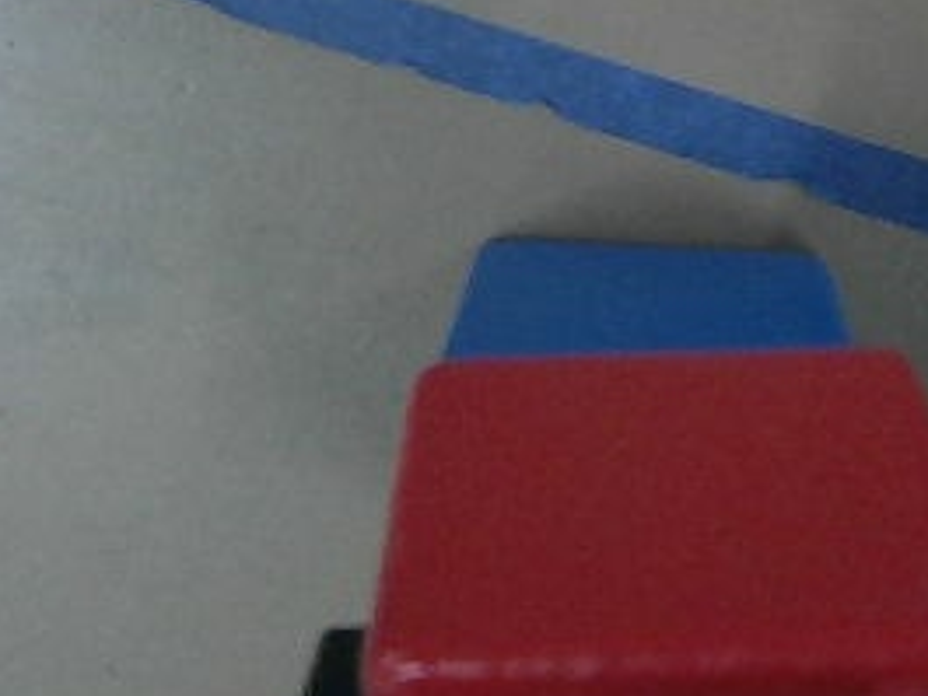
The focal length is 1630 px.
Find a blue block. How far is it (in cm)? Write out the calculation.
Position in the image: (656, 302)
Edges: (462, 299), (833, 289)
Span in pixels = √((833 - 462)² + (299 - 289)²) = 371 px
Actual span ≈ 4.8 cm
Depth = focal length × actual span / span in pixels = 1630 × 4.8 / 371 = 21.1 cm
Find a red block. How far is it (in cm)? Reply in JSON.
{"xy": [702, 613], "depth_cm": 12.2}
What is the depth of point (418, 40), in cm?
21.7
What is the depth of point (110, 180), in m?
0.23
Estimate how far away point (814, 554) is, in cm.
12.7
